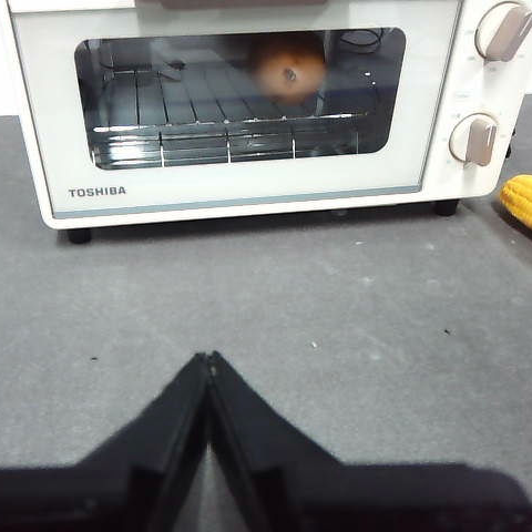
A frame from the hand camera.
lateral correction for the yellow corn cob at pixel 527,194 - Right.
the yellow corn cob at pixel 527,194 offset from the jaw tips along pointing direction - 299 millimeters.
